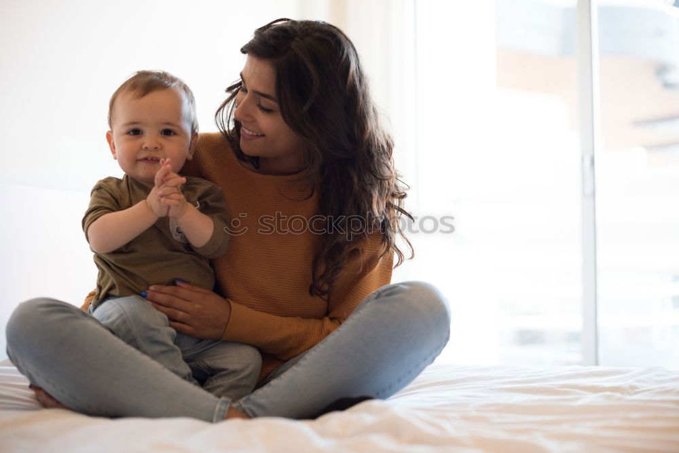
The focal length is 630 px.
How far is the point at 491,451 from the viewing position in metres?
0.84

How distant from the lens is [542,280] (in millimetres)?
3045

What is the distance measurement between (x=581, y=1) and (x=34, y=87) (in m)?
2.30

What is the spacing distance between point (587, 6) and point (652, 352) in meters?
1.54

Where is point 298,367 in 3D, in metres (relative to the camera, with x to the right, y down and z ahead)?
(-0.07, 0.24, 1.07)

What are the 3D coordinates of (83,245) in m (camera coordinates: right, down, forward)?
(-0.81, 0.06, 2.00)

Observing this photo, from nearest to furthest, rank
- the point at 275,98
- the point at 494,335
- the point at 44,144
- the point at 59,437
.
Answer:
the point at 59,437 → the point at 275,98 → the point at 44,144 → the point at 494,335

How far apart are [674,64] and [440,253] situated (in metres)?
1.35

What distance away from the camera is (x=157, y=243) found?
1273mm

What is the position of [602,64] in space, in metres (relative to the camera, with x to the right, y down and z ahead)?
(1.19, -0.73, 2.82)

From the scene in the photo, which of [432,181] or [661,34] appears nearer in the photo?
[661,34]

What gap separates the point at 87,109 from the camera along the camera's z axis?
2027mm

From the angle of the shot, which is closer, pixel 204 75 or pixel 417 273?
pixel 204 75

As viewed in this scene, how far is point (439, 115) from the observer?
10.7 feet

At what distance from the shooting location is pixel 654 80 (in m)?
2.70

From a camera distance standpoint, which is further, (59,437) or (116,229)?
(116,229)

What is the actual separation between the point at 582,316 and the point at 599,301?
10 centimetres

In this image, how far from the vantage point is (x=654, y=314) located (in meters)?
2.64

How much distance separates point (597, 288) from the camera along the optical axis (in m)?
2.71

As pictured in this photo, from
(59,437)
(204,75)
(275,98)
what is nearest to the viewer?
(59,437)

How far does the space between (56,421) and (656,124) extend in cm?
261

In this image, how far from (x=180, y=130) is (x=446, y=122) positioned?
213 centimetres

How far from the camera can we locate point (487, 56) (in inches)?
126
